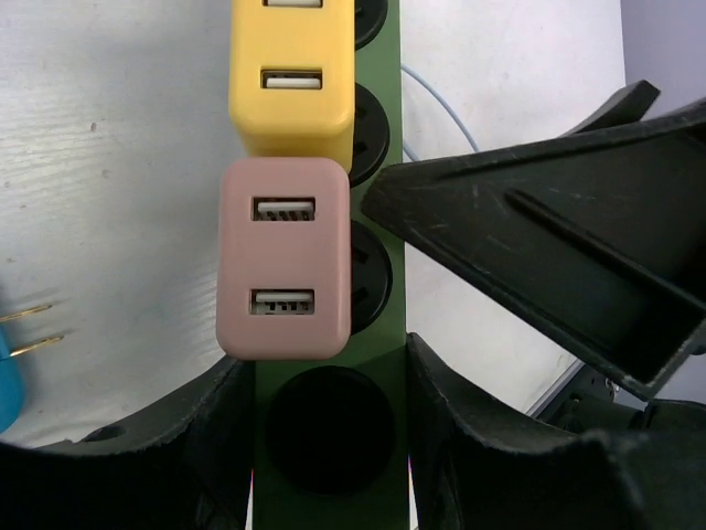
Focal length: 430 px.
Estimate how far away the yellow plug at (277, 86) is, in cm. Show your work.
Actual size ≈ 2.5 cm
Opposite edges: (230, 86), (354, 86)
Size in pixels = 354 − 230 = 124 px
Distance from the camera = focal length × actual size / size in pixels = 430 × 2.5 / 124 = 8.7 cm
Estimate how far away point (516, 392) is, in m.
0.395
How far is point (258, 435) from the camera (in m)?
0.118
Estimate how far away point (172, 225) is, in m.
0.195
